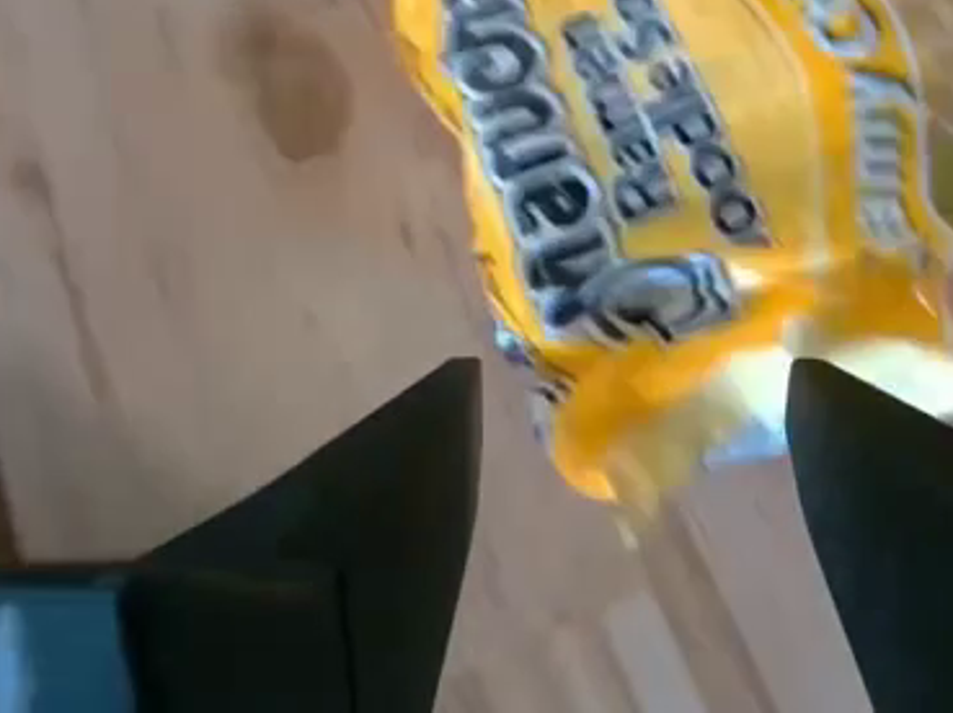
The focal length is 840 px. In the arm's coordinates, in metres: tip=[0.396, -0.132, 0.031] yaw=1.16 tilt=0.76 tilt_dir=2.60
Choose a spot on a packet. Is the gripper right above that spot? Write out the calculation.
Packet: at (912, 117)
Going straight down, the gripper lands at: (648, 401)
Error right in the picture ≈ 0.037 m
Error up in the picture ≈ 0.038 m
Picture right, in the arm's axes = (cos(yaw), sin(yaw)) = (cos(1.16), sin(1.16)) = (0.399, 0.917)
Picture up, in the arm's axes = (-sin(yaw), cos(yaw)) = (-0.917, 0.399)
Move = error right × picture right + error up × picture up = 0.037 × (0.399, 0.917) + 0.038 × (-0.917, 0.399) = (-0.020, 0.049) m
New position = tip + move = (0.396, -0.132) + (-0.020, 0.049) = (0.376, -0.083) m
Length of the move = √((-0.020)² + 0.049²) = 0.053 m
Lined up (within 0.02 m)? 0.053 ≥ 0.02, so no
